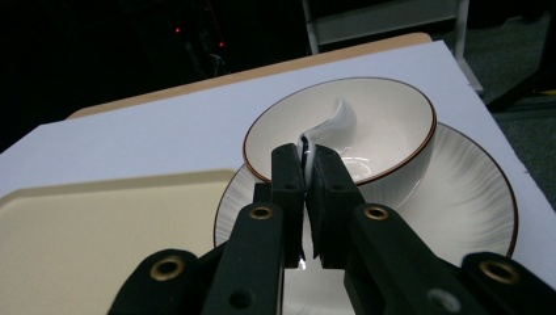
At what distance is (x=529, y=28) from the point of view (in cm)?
150.6

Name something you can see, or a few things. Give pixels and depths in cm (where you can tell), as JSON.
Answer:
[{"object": "white spoon", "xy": [335, 121]}, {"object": "white bowl", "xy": [394, 112], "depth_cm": 19.6}, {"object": "matching saucer", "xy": [472, 197], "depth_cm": 17.0}]

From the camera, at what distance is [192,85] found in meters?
0.585

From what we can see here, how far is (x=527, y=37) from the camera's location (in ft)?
4.736

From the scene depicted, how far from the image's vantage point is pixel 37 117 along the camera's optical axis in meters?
1.109

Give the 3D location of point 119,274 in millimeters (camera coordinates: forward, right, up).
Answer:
(231, -128, -96)

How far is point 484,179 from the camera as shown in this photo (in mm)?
167

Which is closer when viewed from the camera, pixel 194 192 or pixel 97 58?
pixel 194 192

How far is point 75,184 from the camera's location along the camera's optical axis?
0.346m

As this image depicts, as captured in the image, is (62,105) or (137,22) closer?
(62,105)

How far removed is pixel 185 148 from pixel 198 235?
0.151 metres

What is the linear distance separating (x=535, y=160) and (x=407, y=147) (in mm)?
1033

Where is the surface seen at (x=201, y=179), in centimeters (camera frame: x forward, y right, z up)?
(28.6, -7.6, -2.2)

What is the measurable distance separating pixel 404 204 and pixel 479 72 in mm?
1494

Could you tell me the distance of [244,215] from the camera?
0.071m

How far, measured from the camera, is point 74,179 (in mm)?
383

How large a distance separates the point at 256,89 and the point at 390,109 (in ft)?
0.862

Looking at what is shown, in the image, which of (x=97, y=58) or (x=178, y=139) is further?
(x=97, y=58)
